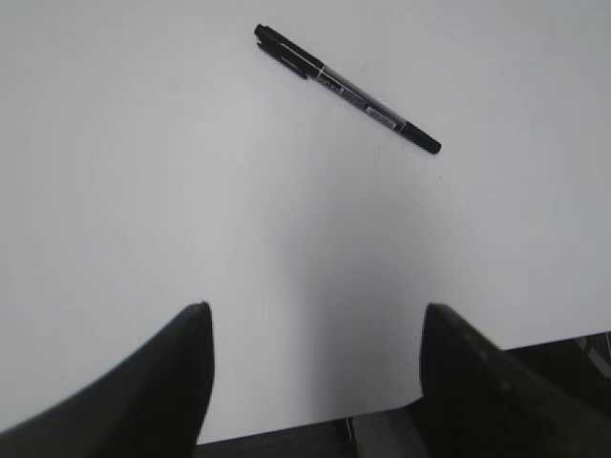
### How far off is the point at (569, 102) from whoever took this picture?
About 31cm from the camera.

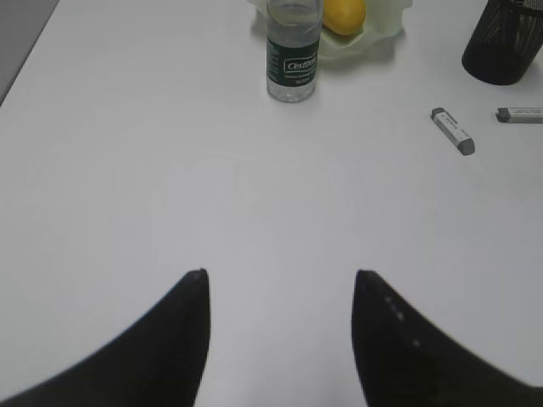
### How far off is the point at (234, 198) from whoever took this picture?
About 41cm from the camera.

